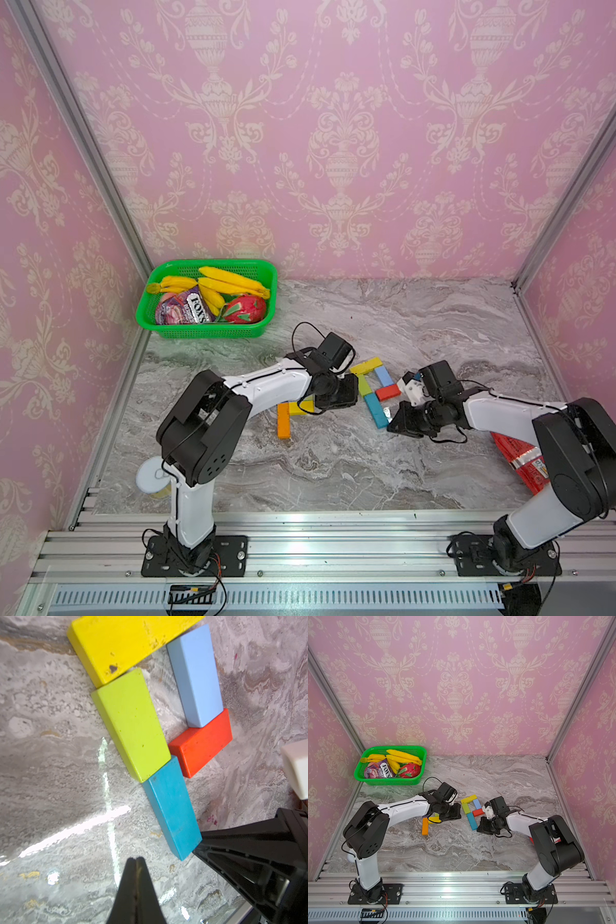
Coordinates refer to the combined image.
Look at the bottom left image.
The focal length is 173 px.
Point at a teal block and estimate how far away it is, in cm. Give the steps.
Pixel: (171, 808)
Endpoints: (156, 817), (190, 802)
Size in the image = sqrt((190 - 156)^2 + (817 - 802)^2) = 37 px
Physical size ≈ 3.1 cm
Distance = focal length * physical size / size in the image = 173 * 3.1 / 37 = 14.5 cm
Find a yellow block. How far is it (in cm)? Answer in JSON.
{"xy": [125, 642], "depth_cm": 9.3}
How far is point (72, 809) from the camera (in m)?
0.111
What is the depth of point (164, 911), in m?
0.183
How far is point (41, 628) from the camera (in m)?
0.085
